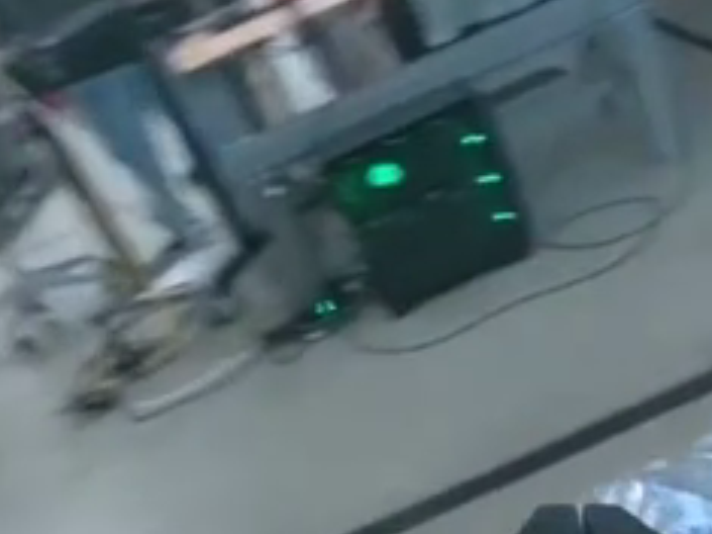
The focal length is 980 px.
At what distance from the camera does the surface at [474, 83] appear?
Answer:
111.6 in
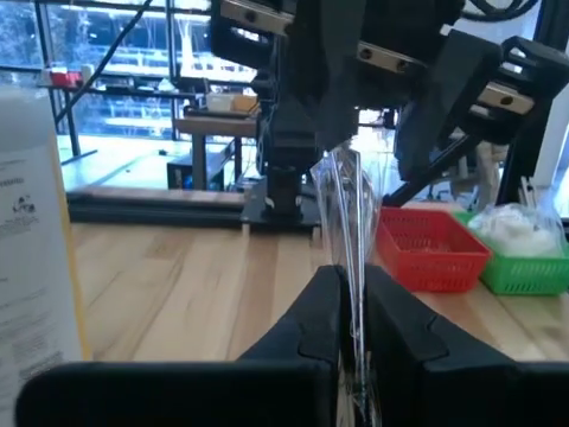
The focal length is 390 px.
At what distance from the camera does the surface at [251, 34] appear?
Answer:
8.5 in
